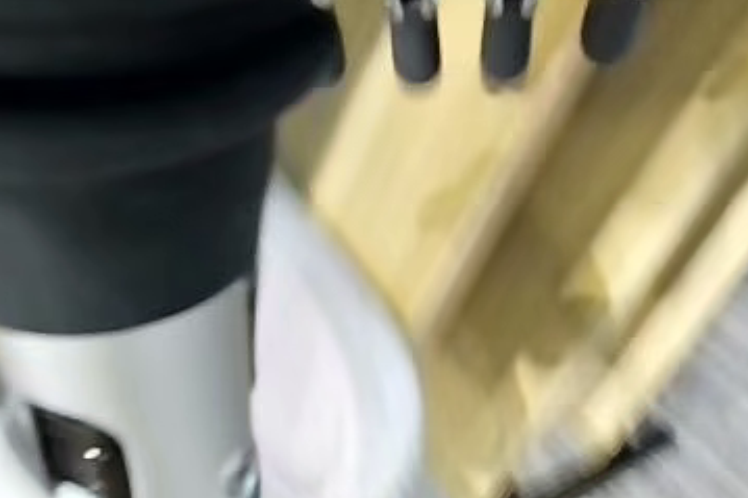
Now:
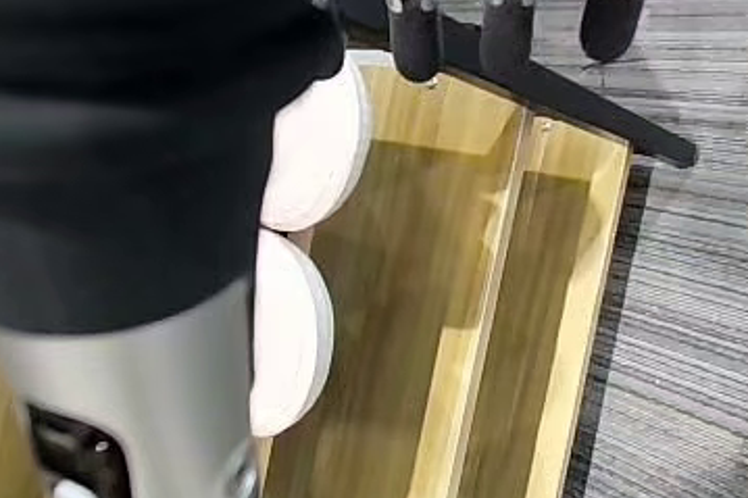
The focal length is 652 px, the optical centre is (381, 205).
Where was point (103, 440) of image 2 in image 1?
on the gripper
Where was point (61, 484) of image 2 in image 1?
on the gripper
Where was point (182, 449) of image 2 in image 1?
on the gripper
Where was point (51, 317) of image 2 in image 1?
on the gripper
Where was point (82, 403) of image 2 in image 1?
on the gripper
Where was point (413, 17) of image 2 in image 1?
on the gripper
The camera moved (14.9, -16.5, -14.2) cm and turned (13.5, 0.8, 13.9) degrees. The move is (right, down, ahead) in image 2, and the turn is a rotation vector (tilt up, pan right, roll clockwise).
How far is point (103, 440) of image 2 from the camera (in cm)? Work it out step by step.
In image 1: it moves with the camera, so can't triangulate
Estimated depth ≈ 5.9 cm
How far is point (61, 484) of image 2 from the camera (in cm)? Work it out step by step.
In image 1: it moves with the camera, so can't triangulate
Estimated depth ≈ 6.2 cm
